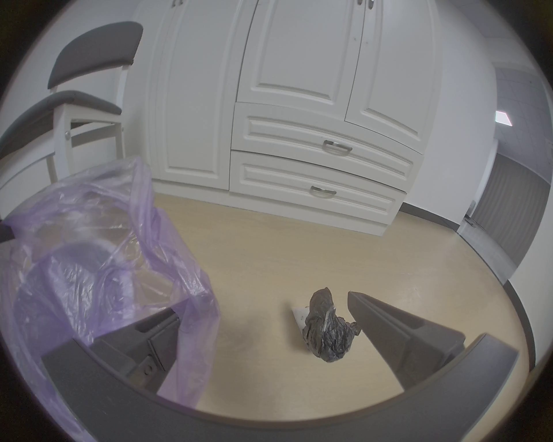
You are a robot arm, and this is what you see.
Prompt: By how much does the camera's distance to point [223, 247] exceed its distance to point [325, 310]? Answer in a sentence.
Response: The depth of point [223, 247] exceeds that of point [325, 310] by 0.285 metres.

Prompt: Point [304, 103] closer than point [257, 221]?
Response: Yes

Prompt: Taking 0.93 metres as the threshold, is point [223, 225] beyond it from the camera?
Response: No

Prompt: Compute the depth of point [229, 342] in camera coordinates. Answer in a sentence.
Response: Measured from the camera, point [229, 342] is 0.245 metres away.

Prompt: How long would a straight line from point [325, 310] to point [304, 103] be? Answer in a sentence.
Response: The actual distance between point [325, 310] and point [304, 103] is close to 0.591 metres.

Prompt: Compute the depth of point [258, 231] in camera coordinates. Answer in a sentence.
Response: The range from the camera to point [258, 231] is 0.580 metres.

